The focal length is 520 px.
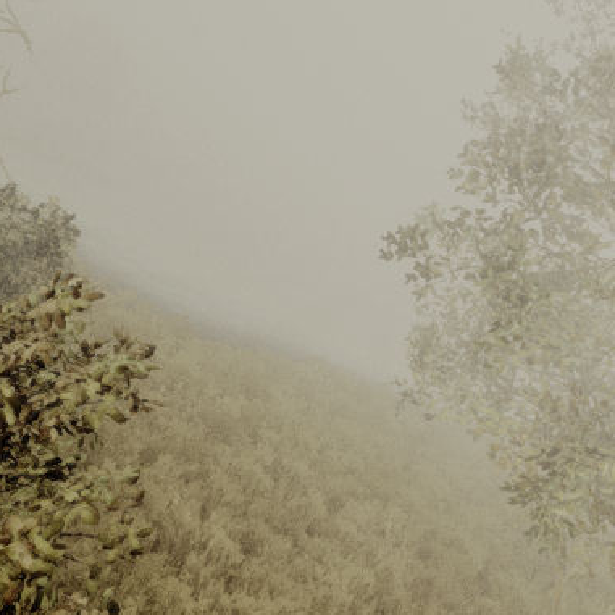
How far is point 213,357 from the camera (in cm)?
1292

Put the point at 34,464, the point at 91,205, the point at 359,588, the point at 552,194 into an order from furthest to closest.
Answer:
the point at 91,205, the point at 552,194, the point at 359,588, the point at 34,464

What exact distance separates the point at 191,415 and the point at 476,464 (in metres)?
9.36

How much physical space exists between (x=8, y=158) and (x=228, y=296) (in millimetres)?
24888

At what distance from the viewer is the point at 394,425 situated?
1396cm

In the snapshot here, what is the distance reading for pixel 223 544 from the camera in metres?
6.09

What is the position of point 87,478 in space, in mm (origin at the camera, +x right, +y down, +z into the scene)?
(-1273, 975, 3232)

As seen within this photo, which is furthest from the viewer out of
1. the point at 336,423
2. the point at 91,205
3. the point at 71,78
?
the point at 71,78

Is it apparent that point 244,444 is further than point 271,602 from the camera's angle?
Yes

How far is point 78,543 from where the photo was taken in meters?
5.20

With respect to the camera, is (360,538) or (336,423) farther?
(336,423)

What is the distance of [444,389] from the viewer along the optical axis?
10616 millimetres

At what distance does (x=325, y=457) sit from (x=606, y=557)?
6.60 m

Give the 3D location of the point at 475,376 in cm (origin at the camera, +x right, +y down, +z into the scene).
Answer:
(392, 156, 1211)

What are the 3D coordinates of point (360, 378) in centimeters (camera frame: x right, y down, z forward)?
(216, 271, 2090)

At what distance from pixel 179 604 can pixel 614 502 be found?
208 inches

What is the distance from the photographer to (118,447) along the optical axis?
23.2 ft

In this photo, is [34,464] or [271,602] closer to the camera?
[34,464]

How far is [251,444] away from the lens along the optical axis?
31.4 ft

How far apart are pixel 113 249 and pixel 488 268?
18799 millimetres
